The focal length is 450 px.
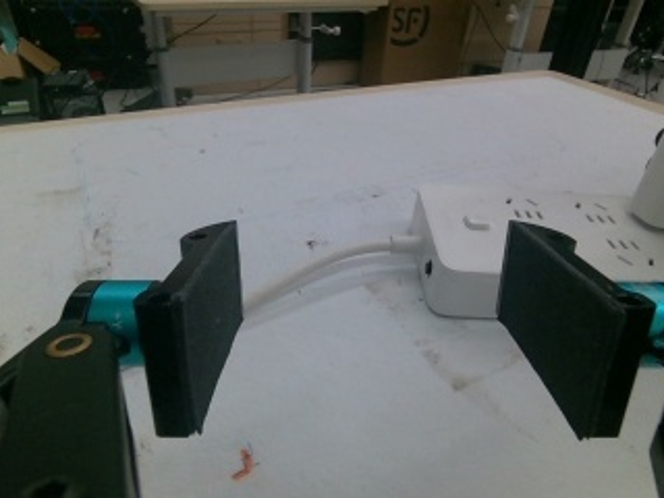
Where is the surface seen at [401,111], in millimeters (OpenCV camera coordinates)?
(74, -147, 479)

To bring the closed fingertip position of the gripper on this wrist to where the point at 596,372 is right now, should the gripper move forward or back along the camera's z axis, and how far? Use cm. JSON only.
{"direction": "back", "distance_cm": 3.6}

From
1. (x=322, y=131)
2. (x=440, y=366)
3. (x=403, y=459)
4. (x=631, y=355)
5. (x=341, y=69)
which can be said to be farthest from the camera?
(x=341, y=69)

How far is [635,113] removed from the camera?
524 millimetres

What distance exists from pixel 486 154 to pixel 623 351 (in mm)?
350

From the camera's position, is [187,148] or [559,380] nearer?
[559,380]

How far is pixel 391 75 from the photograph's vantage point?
2.57m

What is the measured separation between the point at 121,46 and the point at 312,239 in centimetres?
259.1

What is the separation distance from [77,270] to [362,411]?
0.553 ft

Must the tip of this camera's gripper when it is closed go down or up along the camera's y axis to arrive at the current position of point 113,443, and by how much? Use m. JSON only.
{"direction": "down", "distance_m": 0.020}

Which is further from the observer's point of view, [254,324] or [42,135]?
[42,135]

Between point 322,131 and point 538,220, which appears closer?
point 538,220

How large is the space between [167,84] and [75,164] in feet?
5.03

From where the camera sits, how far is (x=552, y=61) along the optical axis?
1394mm

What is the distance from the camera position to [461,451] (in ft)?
0.55

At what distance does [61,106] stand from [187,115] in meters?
1.29

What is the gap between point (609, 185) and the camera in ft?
1.18

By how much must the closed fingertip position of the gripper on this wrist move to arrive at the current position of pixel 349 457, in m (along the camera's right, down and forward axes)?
(-0.003, 0.074, 0.052)

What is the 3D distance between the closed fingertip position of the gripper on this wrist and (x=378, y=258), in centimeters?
15.4

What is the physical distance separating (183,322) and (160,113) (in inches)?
16.35

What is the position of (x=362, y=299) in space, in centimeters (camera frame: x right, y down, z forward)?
(1.6, 2.6, 23.3)

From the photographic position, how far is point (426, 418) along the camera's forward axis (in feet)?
0.58

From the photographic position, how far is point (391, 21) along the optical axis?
2.39m

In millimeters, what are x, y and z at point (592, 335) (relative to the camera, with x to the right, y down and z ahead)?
(45, 15, 77)

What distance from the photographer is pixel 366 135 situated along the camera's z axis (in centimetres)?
41.6

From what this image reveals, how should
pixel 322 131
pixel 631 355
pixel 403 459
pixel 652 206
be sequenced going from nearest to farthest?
1. pixel 631 355
2. pixel 403 459
3. pixel 652 206
4. pixel 322 131

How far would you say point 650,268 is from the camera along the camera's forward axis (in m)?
0.22
